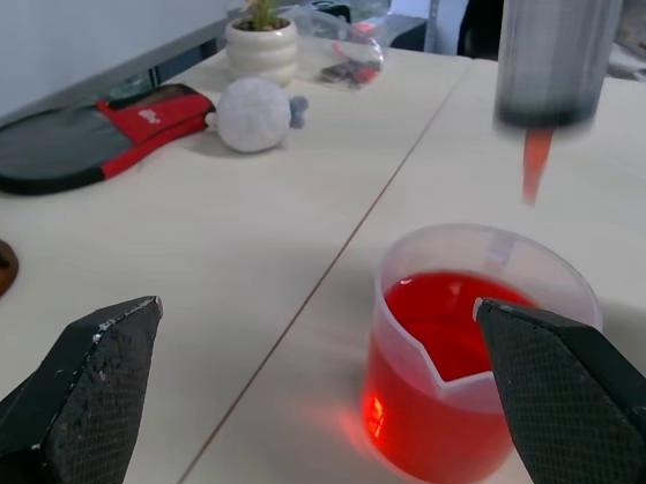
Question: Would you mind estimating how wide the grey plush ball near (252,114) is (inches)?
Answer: Around 2.9 inches across.

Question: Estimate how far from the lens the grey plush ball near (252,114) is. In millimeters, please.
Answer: I'd estimate 452 millimeters.

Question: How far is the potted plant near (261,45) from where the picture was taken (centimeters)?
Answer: Estimated at 56.1 centimeters.

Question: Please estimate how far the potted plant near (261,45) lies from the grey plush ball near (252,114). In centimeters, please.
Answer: It's about 16.7 centimeters.

